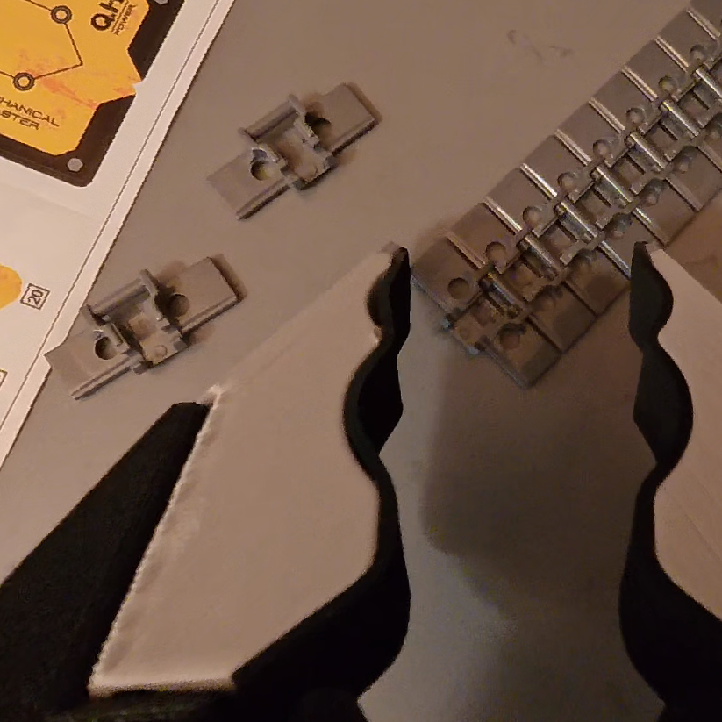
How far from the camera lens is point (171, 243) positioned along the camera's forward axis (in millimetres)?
166

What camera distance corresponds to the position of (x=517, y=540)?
15.4 centimetres

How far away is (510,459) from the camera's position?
15.6 cm

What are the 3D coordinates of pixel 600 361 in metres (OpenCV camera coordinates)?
(0.057, 0.000, 0.156)

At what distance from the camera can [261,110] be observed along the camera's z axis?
16.7 cm

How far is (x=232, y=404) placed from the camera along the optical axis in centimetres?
10.1

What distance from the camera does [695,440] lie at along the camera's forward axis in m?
0.081

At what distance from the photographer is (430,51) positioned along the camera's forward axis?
0.166m

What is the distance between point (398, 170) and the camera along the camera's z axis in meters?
0.164

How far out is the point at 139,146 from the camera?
0.168 meters
